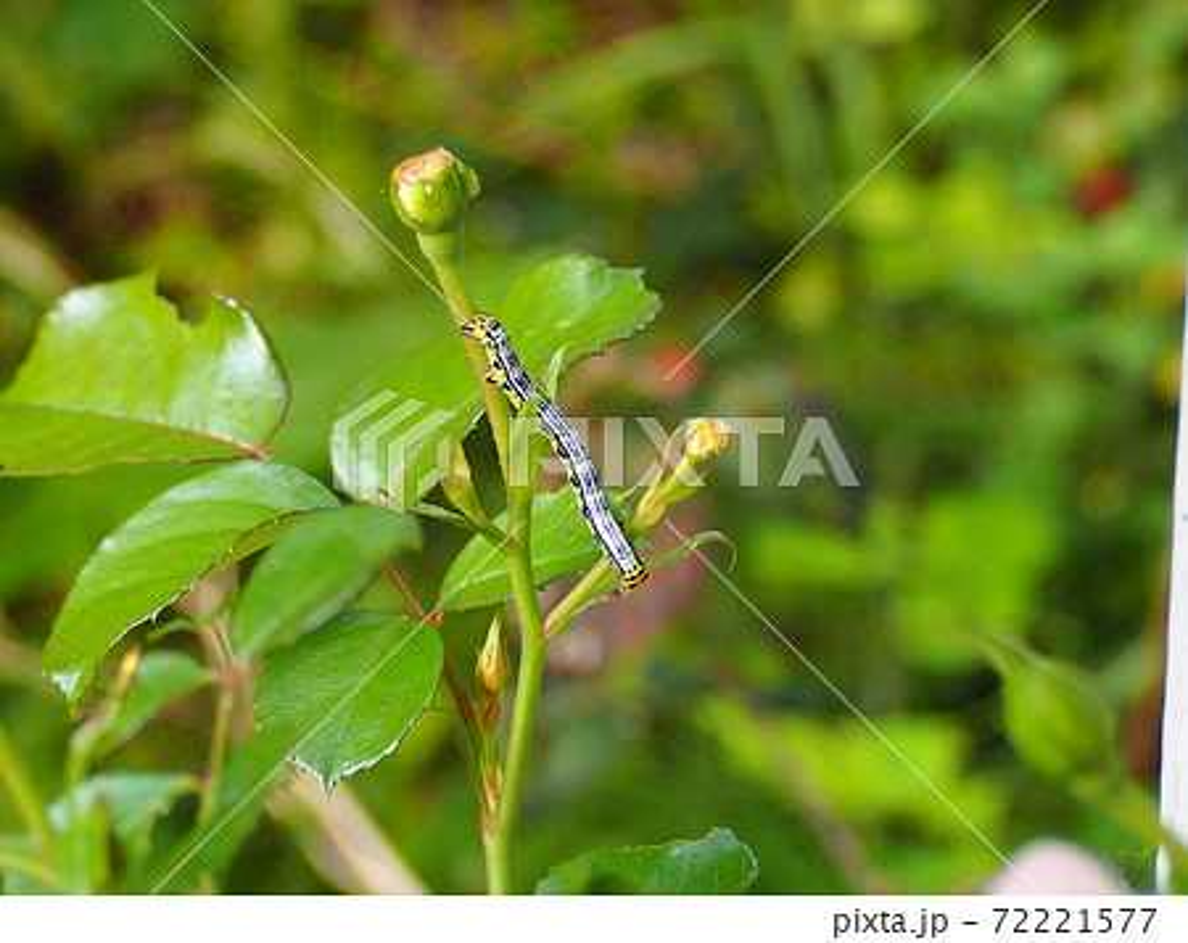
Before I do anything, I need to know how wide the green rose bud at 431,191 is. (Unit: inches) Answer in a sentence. The green rose bud at 431,191 is approximately 0.4 inches in width.
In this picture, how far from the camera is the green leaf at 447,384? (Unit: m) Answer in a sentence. The distance from the camera to the green leaf at 447,384 is 0.286 metres.
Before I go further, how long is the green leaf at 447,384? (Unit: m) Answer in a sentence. The span of the green leaf at 447,384 along its longest direction is 0.049 metres.
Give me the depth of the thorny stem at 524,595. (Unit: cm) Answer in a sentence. Seen from the camera, the thorny stem at 524,595 lies at a depth of 25.8 centimetres.
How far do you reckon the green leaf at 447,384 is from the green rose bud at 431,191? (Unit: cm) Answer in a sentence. The distance of the green leaf at 447,384 from the green rose bud at 431,191 is about 3.4 centimetres.
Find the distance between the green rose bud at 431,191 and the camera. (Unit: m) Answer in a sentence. The green rose bud at 431,191 sits 0.262 metres from the camera.
